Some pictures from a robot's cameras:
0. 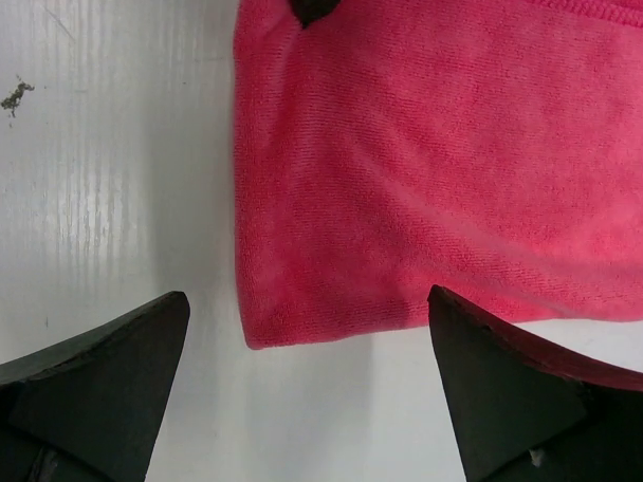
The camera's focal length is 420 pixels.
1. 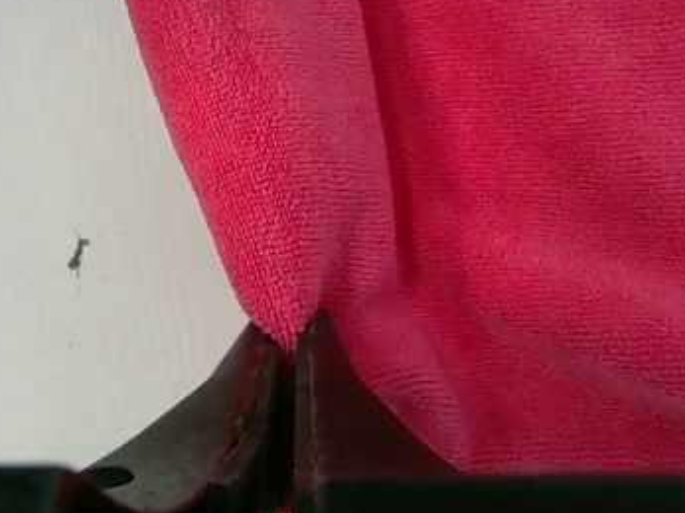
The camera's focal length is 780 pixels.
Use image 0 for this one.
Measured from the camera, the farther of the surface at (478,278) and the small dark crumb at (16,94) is the surface at (478,278).
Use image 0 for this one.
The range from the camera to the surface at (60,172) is 0.151 metres.
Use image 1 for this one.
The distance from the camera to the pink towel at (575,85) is 0.154 metres.
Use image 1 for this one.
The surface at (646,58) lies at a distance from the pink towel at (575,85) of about 0.014 metres.
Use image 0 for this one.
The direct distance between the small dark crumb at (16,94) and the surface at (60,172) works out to 0.029 metres.
